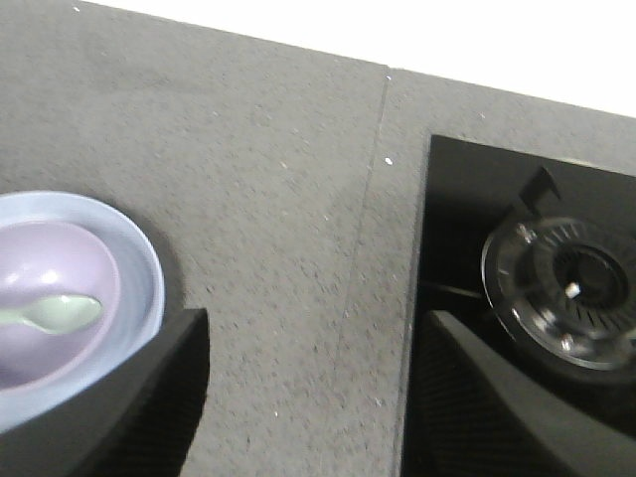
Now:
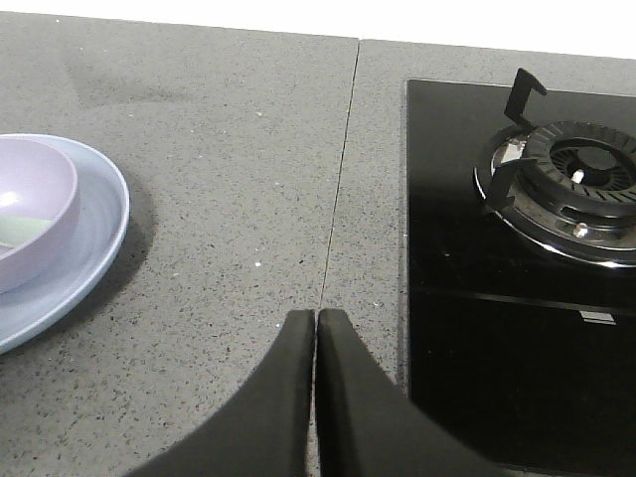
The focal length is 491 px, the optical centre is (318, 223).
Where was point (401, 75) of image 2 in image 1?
[426, 123]
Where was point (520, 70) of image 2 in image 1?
[541, 167]
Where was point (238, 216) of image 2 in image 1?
[261, 293]
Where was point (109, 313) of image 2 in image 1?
hidden
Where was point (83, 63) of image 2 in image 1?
[108, 71]
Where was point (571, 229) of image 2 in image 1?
[558, 337]
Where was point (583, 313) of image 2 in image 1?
hidden
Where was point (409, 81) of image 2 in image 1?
[433, 137]
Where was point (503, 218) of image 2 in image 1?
[501, 321]
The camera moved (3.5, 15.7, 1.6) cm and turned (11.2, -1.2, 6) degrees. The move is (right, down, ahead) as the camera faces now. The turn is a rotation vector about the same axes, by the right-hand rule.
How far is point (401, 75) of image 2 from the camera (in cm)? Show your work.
In image 1: (426, 123)
Lens distortion: small
Without the rotation = (426, 123) rotated by (-11.2, 1.2, -6) degrees = (428, 209)
Disparity in y = 209 - 75 = 134 px
Pixels from centre = 209 - 223 = -14 px
Depth = (focal length · move down - pixels from centre · move ahead) / disparity = (491 · 15.7 - (-14) · 1.6) / 134 = (7708.7 - (-22.4)) / 134 = 7731.1 / 134 = 57.7 cm
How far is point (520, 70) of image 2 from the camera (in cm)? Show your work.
In image 1: (541, 167)
Lens distortion: small
Without the rotation = (541, 167) rotated by (-11.2, 1.2, -6) degrees = (550, 239)
Disparity in y = 239 - 70 = 169 px
Pixels from centre = 239 - 223 = 16 px
Depth = (focal length · move down - pixels from centre · move ahead) / disparity = (491 · 15.7 - 16 · 1.6) / 169 = (7708.7 - 25.6) / 169 = 7683.1 / 169 = 45.5 cm
